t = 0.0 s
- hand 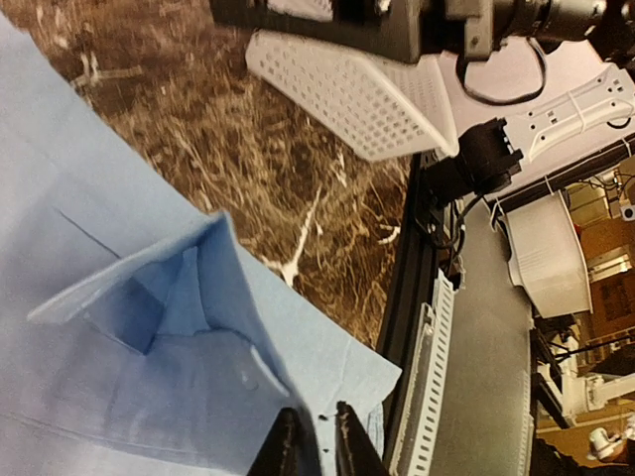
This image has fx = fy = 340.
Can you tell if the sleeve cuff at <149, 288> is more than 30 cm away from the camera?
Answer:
No.
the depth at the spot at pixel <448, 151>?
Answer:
31.4 cm.
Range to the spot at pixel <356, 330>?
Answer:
29.0 cm.
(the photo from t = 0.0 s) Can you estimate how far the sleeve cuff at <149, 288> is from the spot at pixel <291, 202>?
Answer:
14.7 cm.
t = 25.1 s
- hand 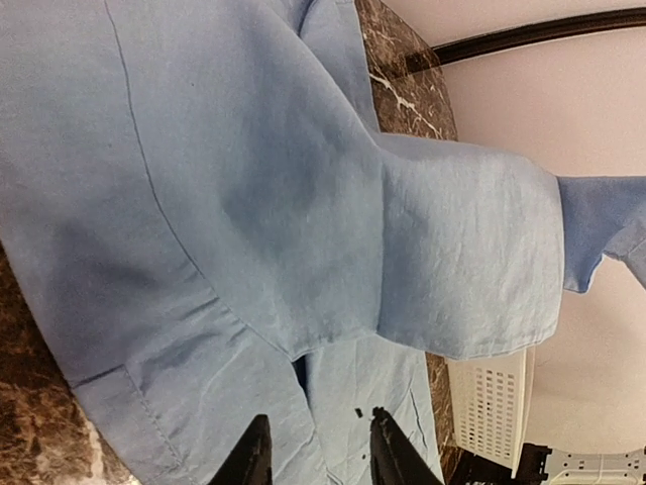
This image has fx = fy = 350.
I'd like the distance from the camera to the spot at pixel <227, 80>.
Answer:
14.0 cm.
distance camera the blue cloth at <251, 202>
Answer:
15.1 cm.
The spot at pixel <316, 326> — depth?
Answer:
17.0 cm.
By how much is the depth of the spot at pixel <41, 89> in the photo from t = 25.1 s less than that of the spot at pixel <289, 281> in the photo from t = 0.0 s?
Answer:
17.8 cm.
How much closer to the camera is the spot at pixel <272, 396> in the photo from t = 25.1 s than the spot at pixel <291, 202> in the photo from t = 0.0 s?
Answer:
13.8 cm.
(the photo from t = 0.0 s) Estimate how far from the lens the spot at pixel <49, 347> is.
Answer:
13.3 cm.
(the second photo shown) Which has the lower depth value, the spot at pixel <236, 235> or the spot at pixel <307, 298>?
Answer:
The spot at pixel <236, 235>.
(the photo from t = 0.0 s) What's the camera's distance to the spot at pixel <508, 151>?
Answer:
36.2 cm.
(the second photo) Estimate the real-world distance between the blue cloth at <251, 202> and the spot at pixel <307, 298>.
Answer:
5.3 cm.
